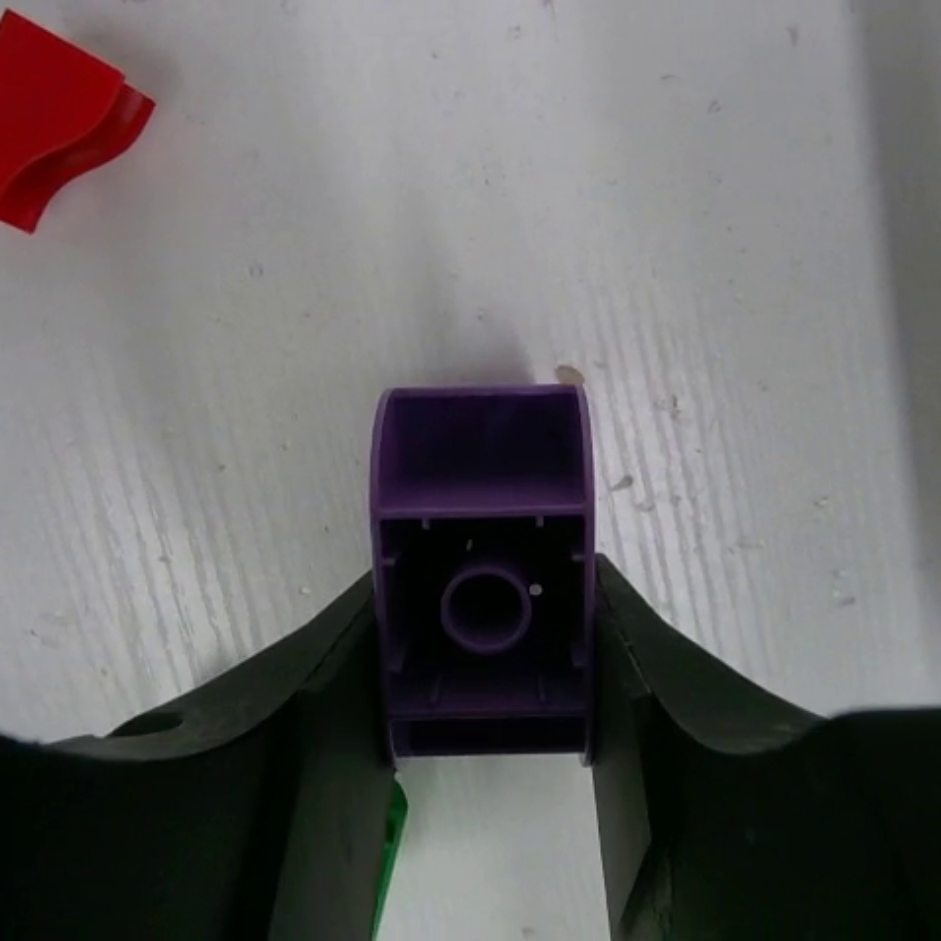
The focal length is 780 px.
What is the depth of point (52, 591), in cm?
14.9
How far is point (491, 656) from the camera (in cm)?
12.4
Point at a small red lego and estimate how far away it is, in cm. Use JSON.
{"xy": [50, 113], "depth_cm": 12.3}
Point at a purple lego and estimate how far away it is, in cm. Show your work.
Position in the image: (483, 469)
Edge pixels: (480, 389), (485, 753)
Size in pixels = sqrt((485 - 480)**2 + (753 - 389)**2) = 364 px
Physical size ~ 5.6 cm
Depth = focal length * physical size / size in pixels = 780 * 5.6 / 364 = 12.0 cm
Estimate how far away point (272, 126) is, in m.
0.140
